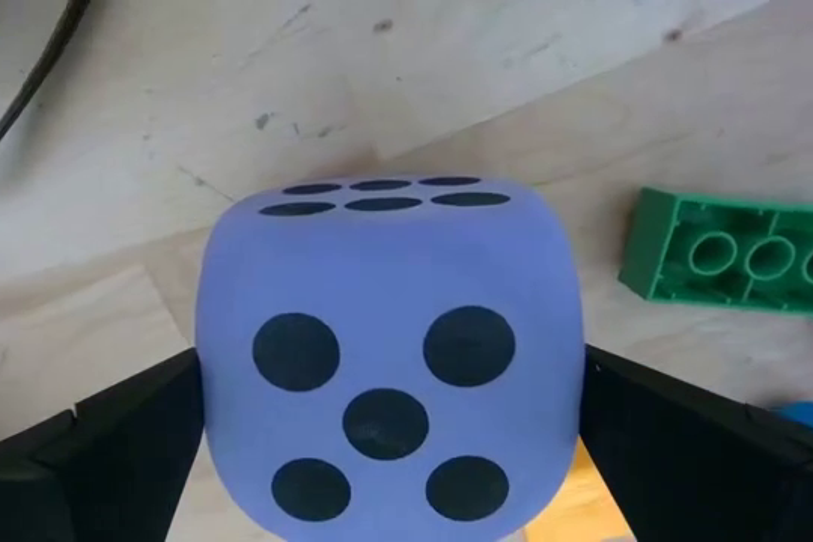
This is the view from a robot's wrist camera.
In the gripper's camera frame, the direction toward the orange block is down.
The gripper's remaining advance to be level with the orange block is 2 cm.
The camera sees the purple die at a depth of 9 cm.
